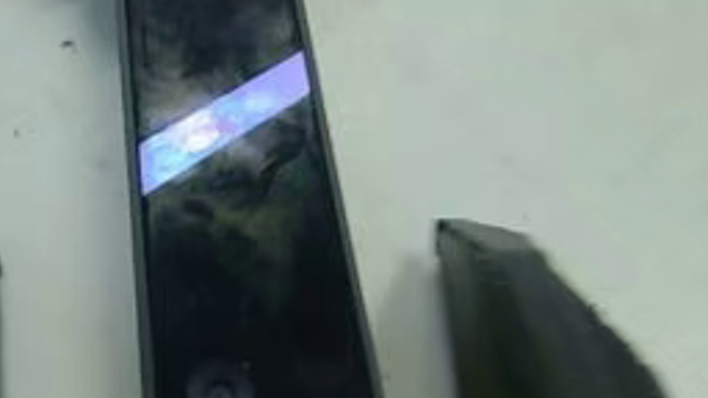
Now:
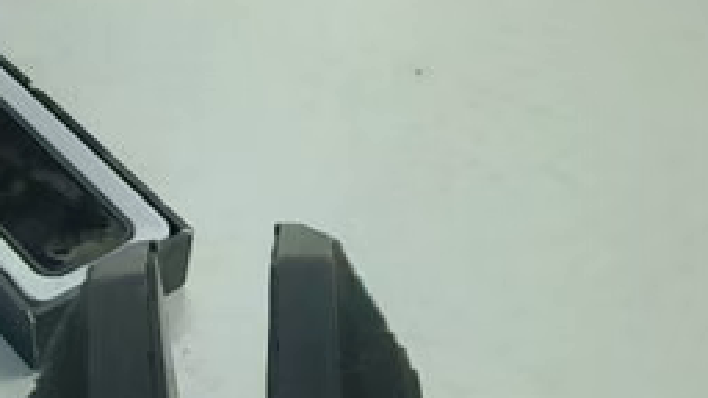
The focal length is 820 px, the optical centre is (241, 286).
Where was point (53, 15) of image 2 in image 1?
out of view
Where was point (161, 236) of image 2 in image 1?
out of view
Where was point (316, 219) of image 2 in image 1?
out of view
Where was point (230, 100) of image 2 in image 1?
out of view
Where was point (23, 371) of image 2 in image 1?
out of view
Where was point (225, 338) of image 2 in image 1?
out of view
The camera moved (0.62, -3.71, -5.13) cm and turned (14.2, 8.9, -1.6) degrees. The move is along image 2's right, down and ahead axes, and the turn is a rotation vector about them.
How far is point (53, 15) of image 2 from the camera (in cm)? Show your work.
Match in image 1: out of view, so can't triangulate
Depth by eye ≈ 29.6 cm
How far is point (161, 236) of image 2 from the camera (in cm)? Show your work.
Match in image 1: out of view, so can't triangulate
Depth by eye ≈ 20.4 cm
